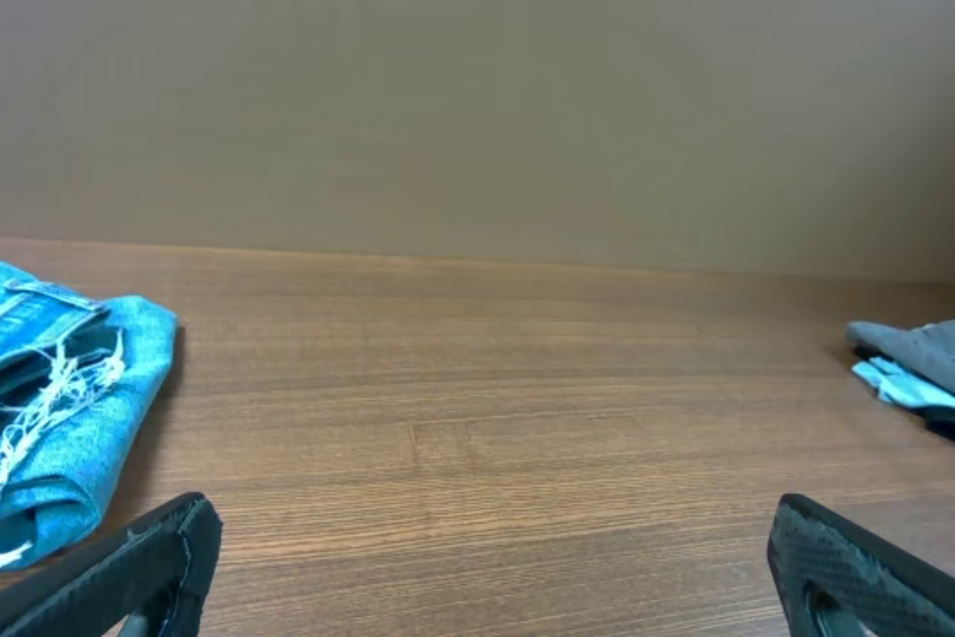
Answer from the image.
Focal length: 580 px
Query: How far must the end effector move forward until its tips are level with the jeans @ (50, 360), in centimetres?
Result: 19.1 centimetres
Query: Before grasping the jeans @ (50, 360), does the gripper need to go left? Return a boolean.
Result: true
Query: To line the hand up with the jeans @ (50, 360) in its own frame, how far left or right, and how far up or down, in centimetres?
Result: 23.9 centimetres to the left and 8.0 centimetres down
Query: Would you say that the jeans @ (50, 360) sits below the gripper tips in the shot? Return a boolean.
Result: false
